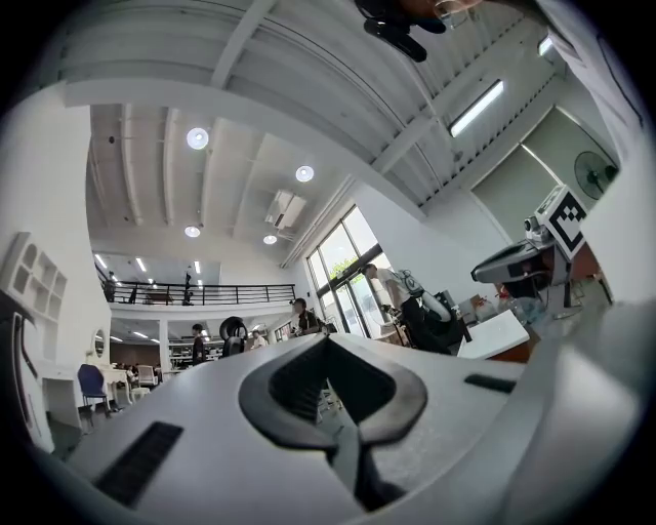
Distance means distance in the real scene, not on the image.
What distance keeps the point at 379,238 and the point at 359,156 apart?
2651 mm

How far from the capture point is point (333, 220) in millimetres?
5939

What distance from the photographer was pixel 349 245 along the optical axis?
5449mm

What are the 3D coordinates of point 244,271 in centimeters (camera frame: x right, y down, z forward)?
(-358.6, 49.2, 635.2)

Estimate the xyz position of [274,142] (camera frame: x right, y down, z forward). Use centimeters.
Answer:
(-154.2, -355.0, 383.8)

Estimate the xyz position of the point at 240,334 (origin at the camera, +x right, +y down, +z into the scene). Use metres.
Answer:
(-0.573, 0.504, 0.902)

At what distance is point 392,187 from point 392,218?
76.98 inches

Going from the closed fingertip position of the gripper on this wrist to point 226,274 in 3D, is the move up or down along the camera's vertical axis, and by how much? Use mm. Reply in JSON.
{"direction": "down", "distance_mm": 541}

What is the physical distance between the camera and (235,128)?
10.424 feet

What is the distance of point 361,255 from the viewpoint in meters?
4.909

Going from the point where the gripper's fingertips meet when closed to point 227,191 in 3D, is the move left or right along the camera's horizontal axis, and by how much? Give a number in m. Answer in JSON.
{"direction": "left", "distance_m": 3.549}

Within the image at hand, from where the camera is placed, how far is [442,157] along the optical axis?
2019 millimetres

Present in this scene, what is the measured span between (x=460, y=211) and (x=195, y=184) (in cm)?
759.2

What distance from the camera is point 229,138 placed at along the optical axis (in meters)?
3.352

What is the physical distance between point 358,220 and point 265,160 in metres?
3.660

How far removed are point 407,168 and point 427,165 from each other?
43.2cm

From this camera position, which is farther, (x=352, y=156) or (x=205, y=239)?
(x=205, y=239)

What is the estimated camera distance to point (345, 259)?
5501mm

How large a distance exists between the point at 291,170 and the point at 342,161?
163.94 inches

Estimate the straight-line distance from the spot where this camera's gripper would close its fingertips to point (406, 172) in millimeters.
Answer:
2898

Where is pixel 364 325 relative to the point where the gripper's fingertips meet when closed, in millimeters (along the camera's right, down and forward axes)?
(1239, 2058, 4556)

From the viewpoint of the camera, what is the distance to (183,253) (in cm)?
492.3

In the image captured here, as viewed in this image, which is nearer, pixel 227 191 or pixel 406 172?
pixel 406 172

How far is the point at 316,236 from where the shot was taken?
21.329 ft

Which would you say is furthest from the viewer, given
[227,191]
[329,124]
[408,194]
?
[227,191]

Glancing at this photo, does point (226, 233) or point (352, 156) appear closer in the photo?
point (352, 156)

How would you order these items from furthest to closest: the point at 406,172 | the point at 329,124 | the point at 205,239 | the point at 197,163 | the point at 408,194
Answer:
the point at 205,239 → the point at 197,163 → the point at 408,194 → the point at 406,172 → the point at 329,124
